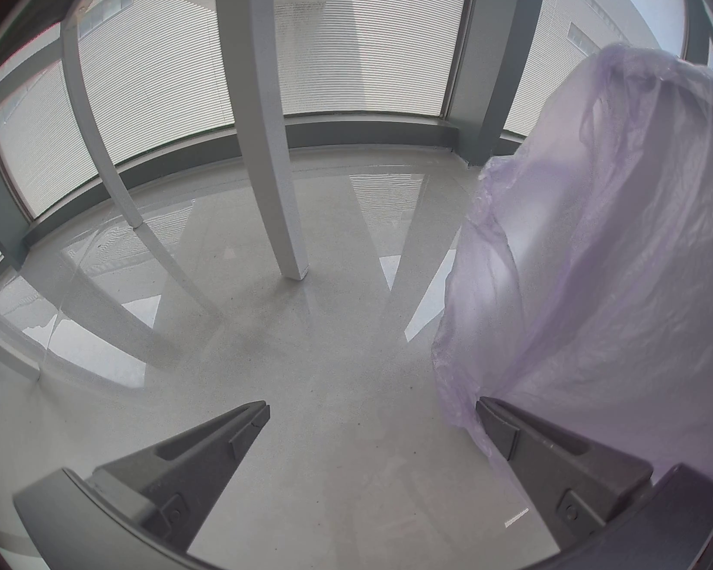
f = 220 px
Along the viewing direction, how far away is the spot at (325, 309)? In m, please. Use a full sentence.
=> Relative to the camera, the spot at (325, 309) sits at a depth of 0.232 m.
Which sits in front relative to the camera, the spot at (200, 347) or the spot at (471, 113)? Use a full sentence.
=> Between the spot at (471, 113) and the spot at (200, 347), the nearer to the camera turns out to be the spot at (200, 347).
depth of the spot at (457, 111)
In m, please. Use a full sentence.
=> From the look of it, the spot at (457, 111) is 0.445 m from the camera.
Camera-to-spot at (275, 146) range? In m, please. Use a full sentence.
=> The range from the camera to the spot at (275, 146) is 0.132 m.
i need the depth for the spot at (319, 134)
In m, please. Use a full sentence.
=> The photo places the spot at (319, 134) at a depth of 0.439 m.
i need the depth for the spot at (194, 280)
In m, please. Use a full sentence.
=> The distance between the lens and the spot at (194, 280) is 0.248 m.
